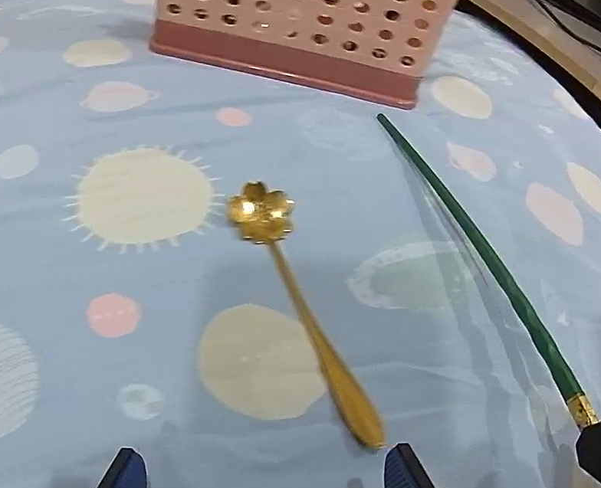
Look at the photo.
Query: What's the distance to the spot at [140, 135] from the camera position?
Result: 22.8 centimeters.
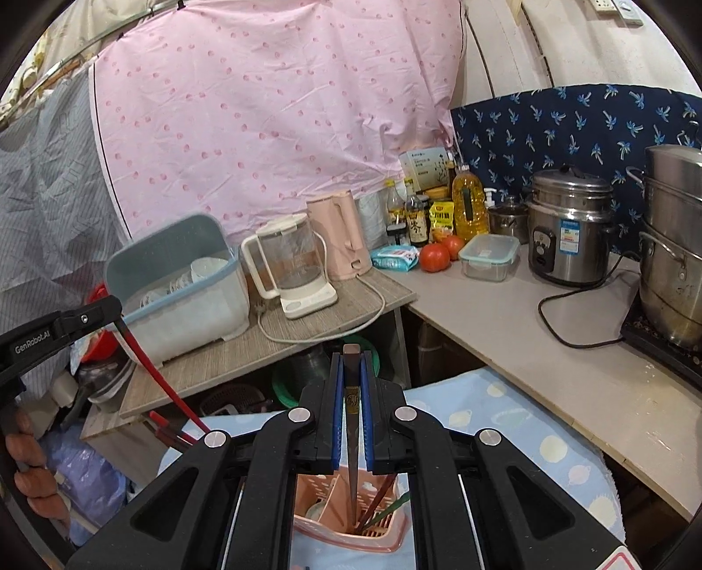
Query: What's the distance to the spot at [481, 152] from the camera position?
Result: 89.1 centimeters.
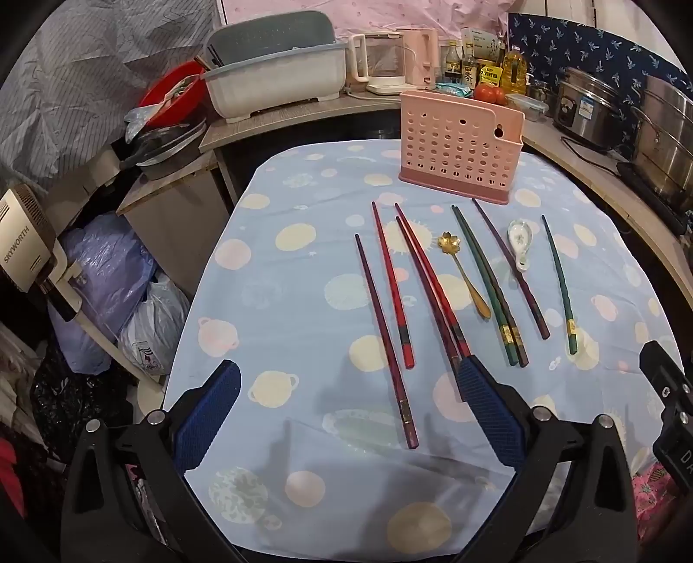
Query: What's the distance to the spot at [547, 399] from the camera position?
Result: 16.8 centimeters.
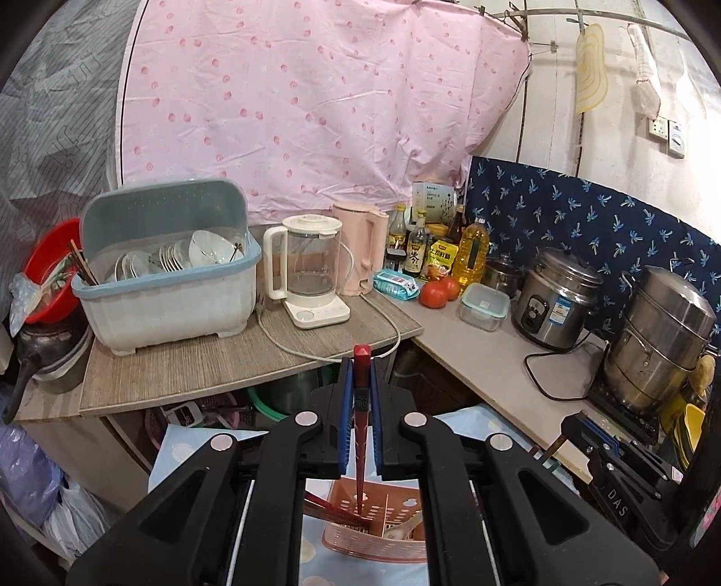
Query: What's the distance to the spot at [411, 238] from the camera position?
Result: 98.6 centimeters.
